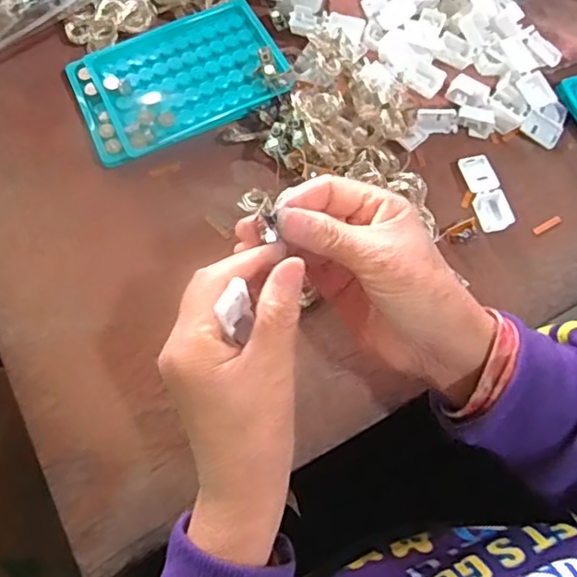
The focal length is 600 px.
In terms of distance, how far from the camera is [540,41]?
0.455 meters

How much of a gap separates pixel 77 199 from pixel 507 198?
0.983ft

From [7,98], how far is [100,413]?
24.8cm

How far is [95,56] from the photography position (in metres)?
0.418

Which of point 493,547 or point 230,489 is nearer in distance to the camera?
point 230,489

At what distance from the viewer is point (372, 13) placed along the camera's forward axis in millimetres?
439

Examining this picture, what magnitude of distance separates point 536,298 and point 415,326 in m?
0.143

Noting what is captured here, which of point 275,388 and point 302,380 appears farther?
point 302,380

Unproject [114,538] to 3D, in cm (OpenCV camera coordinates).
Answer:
(-9.7, 13.6, 33.6)

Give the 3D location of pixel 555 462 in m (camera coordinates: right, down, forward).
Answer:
(0.138, 0.089, 0.337)

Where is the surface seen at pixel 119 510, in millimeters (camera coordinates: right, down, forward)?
(-96, 123, 341)

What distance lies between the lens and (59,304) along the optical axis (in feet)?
1.236

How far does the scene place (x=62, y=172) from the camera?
0.405 metres

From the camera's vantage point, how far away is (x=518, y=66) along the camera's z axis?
1.443 feet

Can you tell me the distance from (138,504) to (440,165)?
0.299 m

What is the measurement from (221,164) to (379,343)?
176mm

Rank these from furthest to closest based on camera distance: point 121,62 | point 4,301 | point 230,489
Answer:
point 121,62
point 4,301
point 230,489

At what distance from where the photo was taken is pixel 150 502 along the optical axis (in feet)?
1.129

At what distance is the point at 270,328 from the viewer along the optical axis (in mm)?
282

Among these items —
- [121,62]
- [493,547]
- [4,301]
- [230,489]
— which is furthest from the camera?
[121,62]

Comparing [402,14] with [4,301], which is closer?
[4,301]

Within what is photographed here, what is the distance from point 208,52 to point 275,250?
21.0 cm

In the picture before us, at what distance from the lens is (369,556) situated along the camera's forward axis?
0.373 meters
